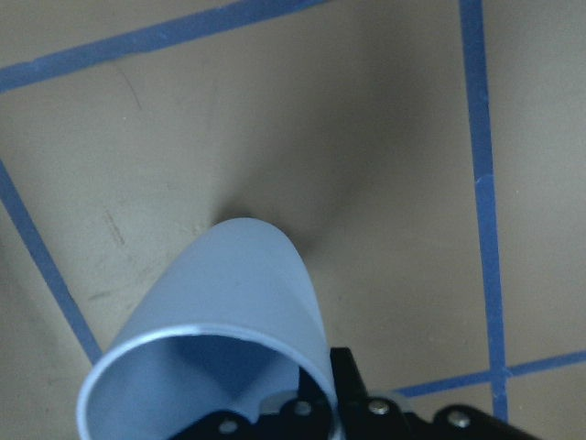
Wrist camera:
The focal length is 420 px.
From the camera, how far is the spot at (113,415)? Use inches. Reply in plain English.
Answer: About 5.8 inches.
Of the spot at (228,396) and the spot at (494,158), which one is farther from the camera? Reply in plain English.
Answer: The spot at (494,158) sits farther back.
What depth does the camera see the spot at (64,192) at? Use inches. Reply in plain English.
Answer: Its depth is about 8.4 inches.
